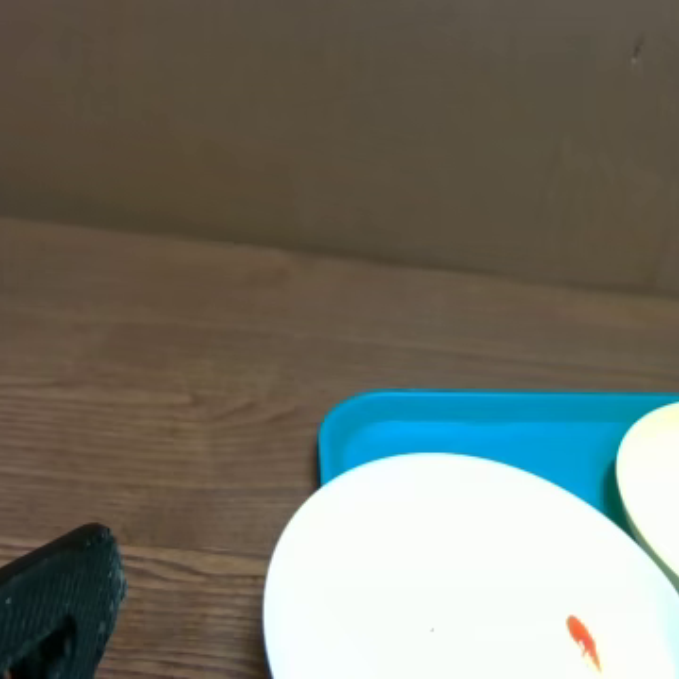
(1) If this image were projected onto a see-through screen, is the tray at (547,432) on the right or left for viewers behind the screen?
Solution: Left
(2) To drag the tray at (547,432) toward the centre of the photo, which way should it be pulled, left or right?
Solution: Left
